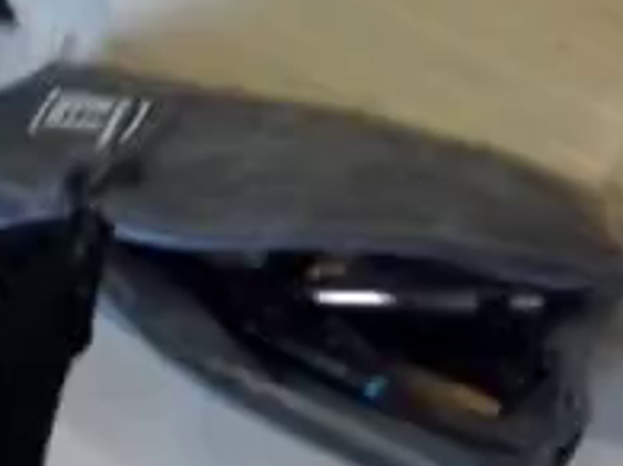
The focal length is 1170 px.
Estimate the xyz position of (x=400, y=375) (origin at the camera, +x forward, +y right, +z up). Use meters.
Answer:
(0.360, 0.028, -0.043)

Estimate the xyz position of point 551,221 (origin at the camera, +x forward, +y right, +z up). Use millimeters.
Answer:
(334, 69, 3)

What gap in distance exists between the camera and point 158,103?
0.392 metres

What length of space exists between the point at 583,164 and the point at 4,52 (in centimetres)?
22.6

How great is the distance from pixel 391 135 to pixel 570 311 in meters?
0.078

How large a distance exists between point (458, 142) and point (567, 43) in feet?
0.158

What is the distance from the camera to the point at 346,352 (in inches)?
14.19

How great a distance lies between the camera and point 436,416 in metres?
0.346

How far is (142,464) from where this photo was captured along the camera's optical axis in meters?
0.447

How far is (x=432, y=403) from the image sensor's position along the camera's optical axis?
352mm

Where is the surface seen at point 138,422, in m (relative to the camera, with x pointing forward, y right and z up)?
(0.446, -0.064, -0.071)

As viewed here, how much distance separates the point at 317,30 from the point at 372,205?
0.110m

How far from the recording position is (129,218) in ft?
1.084

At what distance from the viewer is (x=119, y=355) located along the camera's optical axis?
447 mm

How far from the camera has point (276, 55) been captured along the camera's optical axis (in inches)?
16.31

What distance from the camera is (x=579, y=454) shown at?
38.8 centimetres
